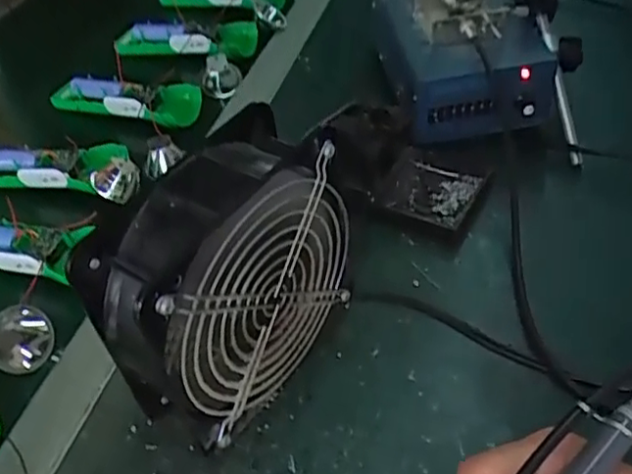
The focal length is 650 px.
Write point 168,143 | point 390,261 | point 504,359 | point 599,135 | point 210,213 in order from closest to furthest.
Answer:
1. point 210,213
2. point 504,359
3. point 390,261
4. point 168,143
5. point 599,135

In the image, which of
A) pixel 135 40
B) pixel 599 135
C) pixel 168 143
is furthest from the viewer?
pixel 599 135

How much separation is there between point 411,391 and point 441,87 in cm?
20.5

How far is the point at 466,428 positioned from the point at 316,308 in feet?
0.358

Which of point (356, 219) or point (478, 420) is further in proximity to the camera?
point (356, 219)

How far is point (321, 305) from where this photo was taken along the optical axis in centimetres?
38.8

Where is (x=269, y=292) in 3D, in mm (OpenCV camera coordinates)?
(-24, 29, 337)

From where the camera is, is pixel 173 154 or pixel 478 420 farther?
pixel 173 154

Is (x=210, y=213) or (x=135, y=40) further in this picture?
(x=135, y=40)

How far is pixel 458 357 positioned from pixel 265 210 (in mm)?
162

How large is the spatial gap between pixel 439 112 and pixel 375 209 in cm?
8.2

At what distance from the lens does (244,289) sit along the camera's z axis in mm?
315

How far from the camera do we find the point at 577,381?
37.0 centimetres

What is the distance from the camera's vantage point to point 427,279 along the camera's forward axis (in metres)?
0.433

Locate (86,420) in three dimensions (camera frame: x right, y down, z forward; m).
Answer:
(-0.134, 0.107, 0.378)

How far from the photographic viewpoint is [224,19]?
0.575 m

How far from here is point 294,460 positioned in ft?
1.181

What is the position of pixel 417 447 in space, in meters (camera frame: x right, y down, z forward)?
(0.057, 0.118, 0.363)

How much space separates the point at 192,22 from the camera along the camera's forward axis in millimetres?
569

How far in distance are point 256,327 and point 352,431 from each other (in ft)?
0.288

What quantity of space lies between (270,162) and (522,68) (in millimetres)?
198

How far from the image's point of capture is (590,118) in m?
0.659

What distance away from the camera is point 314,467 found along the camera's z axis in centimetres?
35.9
